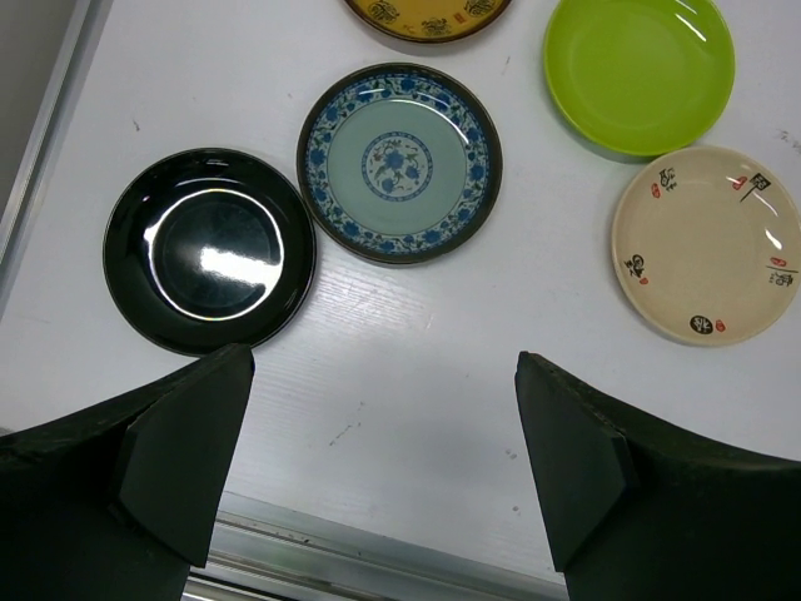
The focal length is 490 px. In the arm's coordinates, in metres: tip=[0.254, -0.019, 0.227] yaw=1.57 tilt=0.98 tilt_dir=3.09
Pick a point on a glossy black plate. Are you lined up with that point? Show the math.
Glossy black plate: at (209, 247)
Spot straight below the gripper: (371, 355)
Error right in the picture ≈ -0.118 m
Error up in the picture ≈ 0.078 m
Picture right, in the arm's axes = (cos(yaw), sin(yaw)) = (cos(1.57), sin(1.57)) = (0.001, 1.000)
Picture up, in the arm's axes = (-sin(yaw), cos(yaw)) = (-1.000, 0.001)
Move = error right × picture right + error up × picture up = -0.118 × (0.001, 1.000) + 0.078 × (-1.000, 0.001) = (-0.078, -0.118) m
Goal = tip + move = (0.254, -0.019) + (-0.078, -0.118) = (0.176, -0.137) m
Length of the move = √((-0.078)² + (-0.118)²) = 0.141 m
Lined up (within 0.02 m)? 0.141 ≥ 0.02, so no
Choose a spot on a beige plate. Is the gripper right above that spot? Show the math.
Beige plate: at (705, 231)
Spot straight below the gripper: (371, 355)
Error right in the picture ≈ 0.261 m
Error up in the picture ≈ 0.097 m
Picture right, in the arm's axes = (cos(yaw), sin(yaw)) = (cos(1.57), sin(1.57)) = (0.001, 1.000)
Picture up, in the arm's axes = (-sin(yaw), cos(yaw)) = (-1.000, 0.001)
Move = error right × picture right + error up × picture up = 0.261 × (0.001, 1.000) + 0.097 × (-1.000, 0.001) = (-0.097, 0.261) m
Goal = tip + move = (0.254, -0.019) + (-0.097, 0.261) = (0.157, 0.242) m
Length of the move = √((-0.097)² + 0.261²) = 0.278 m
Lined up (within 0.02 m)? 0.278 ≥ 0.02, so no
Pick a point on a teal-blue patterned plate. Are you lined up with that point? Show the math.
Teal-blue patterned plate: at (402, 163)
Spot straight below the gripper: (371, 355)
Error right in the picture ≈ 0.022 m
Error up in the picture ≈ 0.144 m
Picture right, in the arm's axes = (cos(yaw), sin(yaw)) = (cos(1.57), sin(1.57)) = (0.001, 1.000)
Picture up, in the arm's axes = (-sin(yaw), cos(yaw)) = (-1.000, 0.001)
Move = error right × picture right + error up × picture up = 0.022 × (0.001, 1.000) + 0.144 × (-1.000, 0.001) = (-0.144, 0.022) m
Goal = tip + move = (0.254, -0.019) + (-0.144, 0.022) = (0.110, 0.003) m
Length of the move = √((-0.144)² + 0.022²) = 0.146 m
Lined up (within 0.02 m)? 0.146 ≥ 0.02, so no
